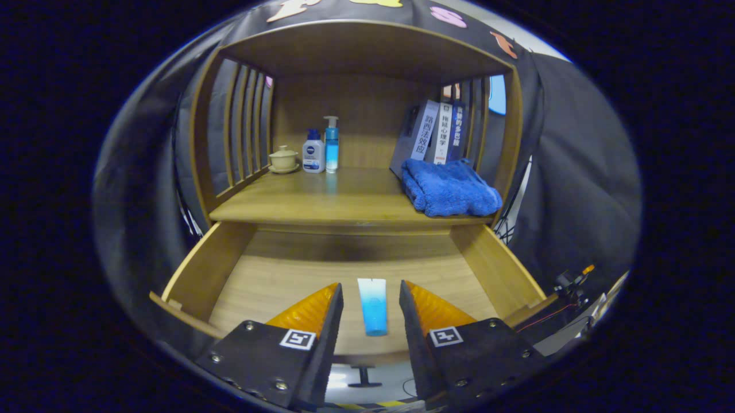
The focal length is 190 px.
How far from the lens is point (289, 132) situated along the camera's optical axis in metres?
0.485

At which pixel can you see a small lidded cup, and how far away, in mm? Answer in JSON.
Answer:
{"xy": [283, 159], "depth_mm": 442}

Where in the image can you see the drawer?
(201,275)

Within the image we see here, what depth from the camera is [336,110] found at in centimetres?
47.5

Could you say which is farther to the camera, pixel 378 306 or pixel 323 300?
pixel 378 306

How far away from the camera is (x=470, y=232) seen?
1.203 ft

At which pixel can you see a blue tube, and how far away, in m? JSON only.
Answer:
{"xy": [373, 306], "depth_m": 0.262}

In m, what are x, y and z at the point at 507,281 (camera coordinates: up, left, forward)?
(-0.131, -0.227, 0.236)

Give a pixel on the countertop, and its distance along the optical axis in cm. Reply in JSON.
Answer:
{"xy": [321, 200], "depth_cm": 32.7}

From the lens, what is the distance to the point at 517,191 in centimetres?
91.2

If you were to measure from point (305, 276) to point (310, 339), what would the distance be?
27.3cm

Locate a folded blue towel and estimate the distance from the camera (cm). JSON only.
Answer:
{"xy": [448, 189], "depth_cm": 28.9}

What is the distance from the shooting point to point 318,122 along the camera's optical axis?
488 mm

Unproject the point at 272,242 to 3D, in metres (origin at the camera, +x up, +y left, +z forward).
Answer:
(-0.075, 0.228, 0.384)

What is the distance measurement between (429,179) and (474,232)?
0.166 meters

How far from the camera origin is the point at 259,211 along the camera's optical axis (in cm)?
27.0

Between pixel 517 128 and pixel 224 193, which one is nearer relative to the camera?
pixel 517 128

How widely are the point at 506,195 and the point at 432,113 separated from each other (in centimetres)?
27.3

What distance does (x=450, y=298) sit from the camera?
0.283 meters

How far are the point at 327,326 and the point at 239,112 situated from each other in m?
0.444

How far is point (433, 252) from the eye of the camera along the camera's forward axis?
0.404m

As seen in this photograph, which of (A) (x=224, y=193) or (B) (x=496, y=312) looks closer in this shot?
(B) (x=496, y=312)

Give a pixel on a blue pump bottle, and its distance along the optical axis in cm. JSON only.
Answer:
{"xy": [331, 144], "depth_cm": 47.0}
